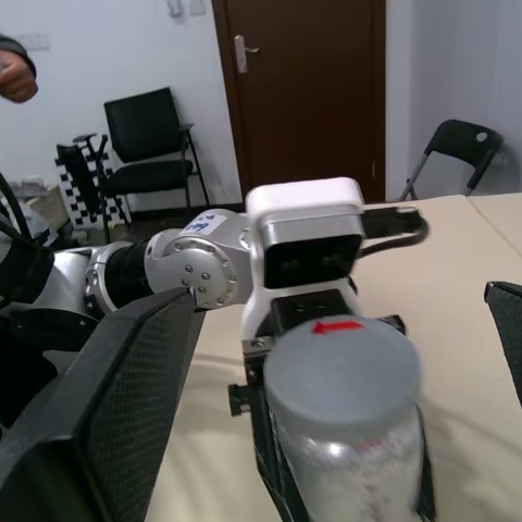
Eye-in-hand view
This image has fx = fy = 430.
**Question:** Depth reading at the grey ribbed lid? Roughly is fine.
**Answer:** 12 cm.

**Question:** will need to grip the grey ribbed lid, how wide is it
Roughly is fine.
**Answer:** 4 cm.

